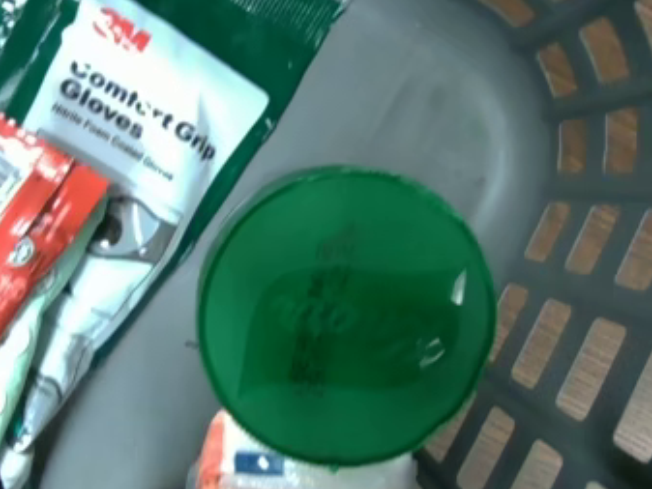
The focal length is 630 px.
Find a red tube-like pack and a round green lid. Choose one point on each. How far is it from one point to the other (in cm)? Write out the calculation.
Red tube-like pack: at (26, 196), depth ≈ 16.2 cm
Round green lid: at (347, 306), depth ≈ 13.0 cm
Difference in the image plane ≈ 8.8 cm
Depth difference = 16.2 - 13.0 = 3.2 cm
Straight-line distance = √(difference in the image plane² + depth difference²) = √(8.8² + 3.2²) = 9.4 cm
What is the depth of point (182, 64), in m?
0.189
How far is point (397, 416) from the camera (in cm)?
13.4
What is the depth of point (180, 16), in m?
0.190
